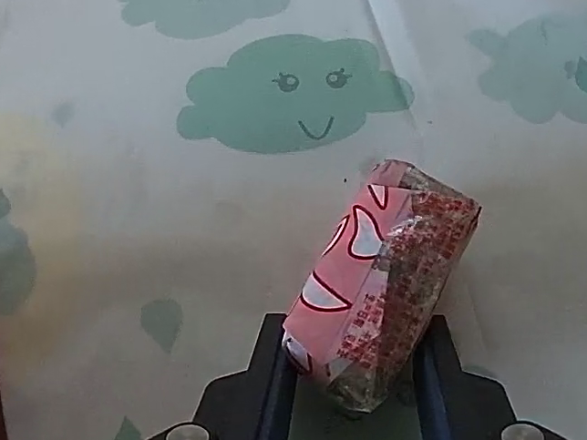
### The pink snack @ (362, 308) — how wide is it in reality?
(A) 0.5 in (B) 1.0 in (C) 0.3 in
B

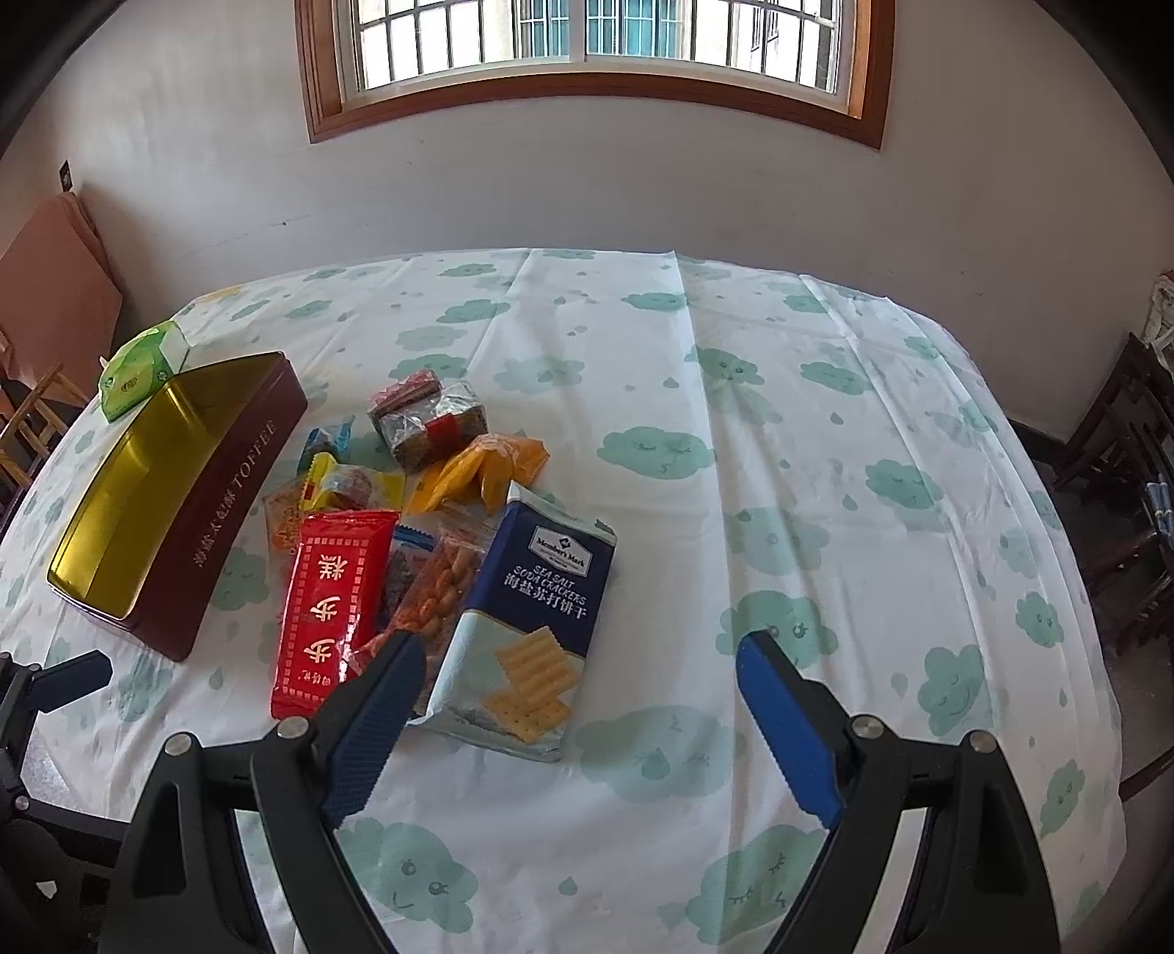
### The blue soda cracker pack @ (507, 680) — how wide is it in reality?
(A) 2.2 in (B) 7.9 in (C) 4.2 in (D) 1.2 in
A

